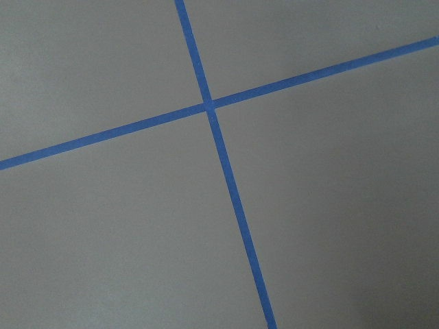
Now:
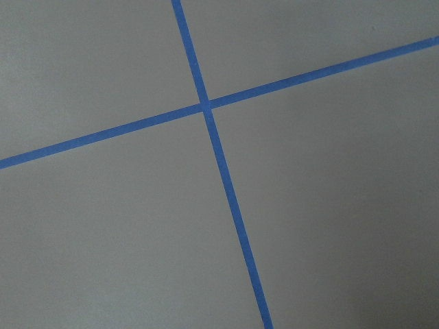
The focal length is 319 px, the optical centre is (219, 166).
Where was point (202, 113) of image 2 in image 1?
[205, 113]
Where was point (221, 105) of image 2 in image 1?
[224, 105]
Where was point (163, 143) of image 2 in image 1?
[167, 143]
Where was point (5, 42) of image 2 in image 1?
[9, 42]
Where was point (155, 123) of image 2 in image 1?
[158, 122]
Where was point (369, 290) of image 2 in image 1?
[373, 290]
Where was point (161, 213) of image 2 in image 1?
[165, 213]
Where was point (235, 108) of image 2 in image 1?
[239, 108]
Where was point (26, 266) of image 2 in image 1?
[30, 266]
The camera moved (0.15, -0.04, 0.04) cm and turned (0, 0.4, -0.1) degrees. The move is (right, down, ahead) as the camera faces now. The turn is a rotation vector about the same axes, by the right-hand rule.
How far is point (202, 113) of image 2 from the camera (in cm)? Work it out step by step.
In image 1: (205, 113)
Lens distortion: small
Corrected for the turn = (205, 113) rotated by (0, -0.4, 0.1) degrees = (203, 113)
Disparity in x = 203 - 202 = 1 px, too small to triangulate
Depth ≈ 35.8 cm
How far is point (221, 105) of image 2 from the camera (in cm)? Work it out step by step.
In image 1: (224, 105)
Lens distortion: small
Corrected for the turn = (224, 105) rotated by (0, -0.4, 0.1) degrees = (222, 105)
Disparity in x = 222 - 221 = 1 px, too small to triangulate
Depth ≈ 35.8 cm
